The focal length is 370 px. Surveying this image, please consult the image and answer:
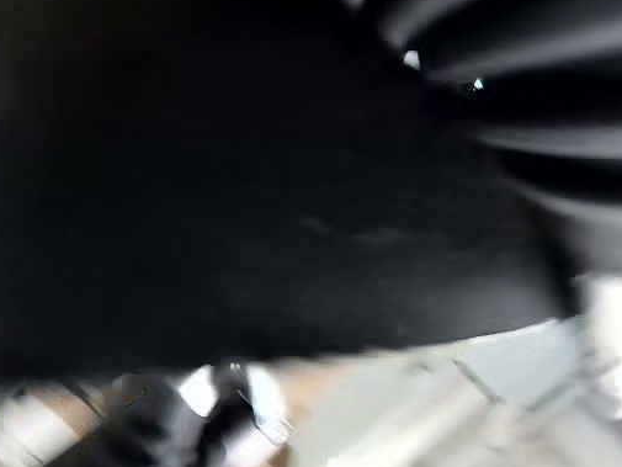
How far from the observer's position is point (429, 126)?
98mm

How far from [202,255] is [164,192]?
18mm

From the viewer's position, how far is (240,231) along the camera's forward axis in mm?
101

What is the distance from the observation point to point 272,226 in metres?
0.101

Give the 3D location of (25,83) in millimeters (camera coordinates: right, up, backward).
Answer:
(-65, 34, -98)

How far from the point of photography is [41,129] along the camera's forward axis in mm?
99

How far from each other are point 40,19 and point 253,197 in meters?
0.061

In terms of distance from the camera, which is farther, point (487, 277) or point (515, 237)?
point (515, 237)

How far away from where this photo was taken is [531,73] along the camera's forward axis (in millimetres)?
76

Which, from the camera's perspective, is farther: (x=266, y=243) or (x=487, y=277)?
(x=266, y=243)

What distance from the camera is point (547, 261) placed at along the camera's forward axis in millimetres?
70

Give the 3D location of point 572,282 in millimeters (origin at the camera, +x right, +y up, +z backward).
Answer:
(75, -14, -99)

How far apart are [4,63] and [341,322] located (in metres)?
0.099

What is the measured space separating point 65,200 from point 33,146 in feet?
0.045

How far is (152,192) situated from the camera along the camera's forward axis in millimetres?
100

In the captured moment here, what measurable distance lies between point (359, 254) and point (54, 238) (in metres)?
0.076

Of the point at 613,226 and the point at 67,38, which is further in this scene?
the point at 67,38

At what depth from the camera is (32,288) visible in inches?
3.98

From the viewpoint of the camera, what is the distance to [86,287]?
0.101m

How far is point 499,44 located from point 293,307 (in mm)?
76

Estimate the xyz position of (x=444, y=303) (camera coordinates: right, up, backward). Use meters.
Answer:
(0.037, -0.019, -0.098)
